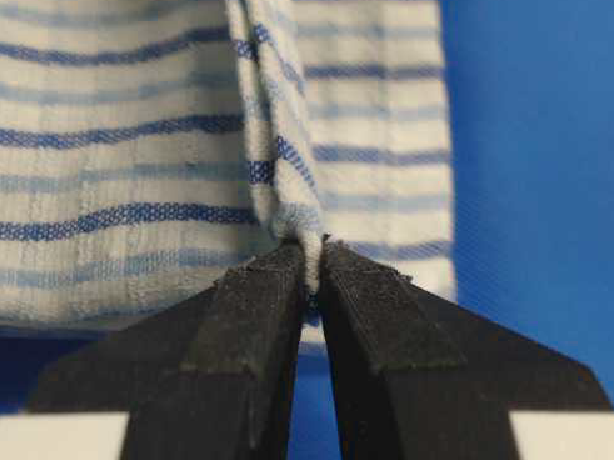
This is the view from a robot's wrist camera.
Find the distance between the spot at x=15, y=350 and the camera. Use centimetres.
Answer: 20 centimetres
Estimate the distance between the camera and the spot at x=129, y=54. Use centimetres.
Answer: 21 centimetres
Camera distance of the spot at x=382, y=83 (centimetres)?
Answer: 21 centimetres
